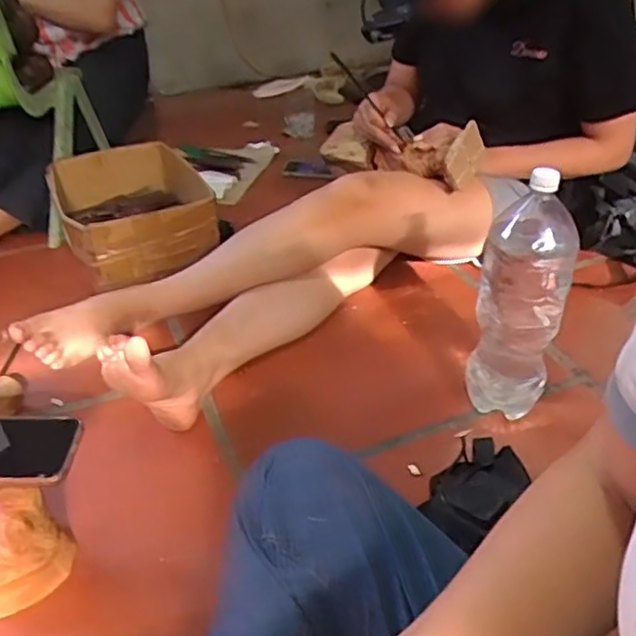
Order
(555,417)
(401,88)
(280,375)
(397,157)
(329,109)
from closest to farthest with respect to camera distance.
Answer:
(555,417)
(280,375)
(397,157)
(401,88)
(329,109)

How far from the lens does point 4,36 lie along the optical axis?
111.6cm

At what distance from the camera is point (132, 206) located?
1.28 m

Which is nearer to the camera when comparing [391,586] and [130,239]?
[391,586]

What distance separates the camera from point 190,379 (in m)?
0.82

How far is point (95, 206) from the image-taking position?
1.25 meters

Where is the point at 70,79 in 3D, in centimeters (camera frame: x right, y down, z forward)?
(-47.3, -45.6, 125.4)

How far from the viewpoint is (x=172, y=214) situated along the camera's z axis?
1.05 m

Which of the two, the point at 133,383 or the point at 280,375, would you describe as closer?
the point at 133,383

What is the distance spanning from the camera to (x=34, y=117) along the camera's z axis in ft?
4.10

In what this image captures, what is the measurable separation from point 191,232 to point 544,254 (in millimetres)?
585

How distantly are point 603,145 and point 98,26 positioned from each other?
104.1cm

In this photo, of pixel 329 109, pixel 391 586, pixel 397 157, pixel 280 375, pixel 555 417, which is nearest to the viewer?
pixel 391 586

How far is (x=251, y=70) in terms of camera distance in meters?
2.47

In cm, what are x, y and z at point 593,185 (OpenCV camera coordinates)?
(51.8, -24.9, 123.7)

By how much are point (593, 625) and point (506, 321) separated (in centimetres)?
46.5

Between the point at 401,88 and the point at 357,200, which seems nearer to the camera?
the point at 357,200

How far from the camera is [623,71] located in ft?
3.72

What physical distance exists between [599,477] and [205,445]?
0.59 meters

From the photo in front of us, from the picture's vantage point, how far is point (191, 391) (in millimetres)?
824

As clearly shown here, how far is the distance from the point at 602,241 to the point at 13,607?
1051 millimetres

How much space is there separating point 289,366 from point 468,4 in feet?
2.48

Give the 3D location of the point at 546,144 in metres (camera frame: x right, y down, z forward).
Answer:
(0.386, -0.293, 1.112)
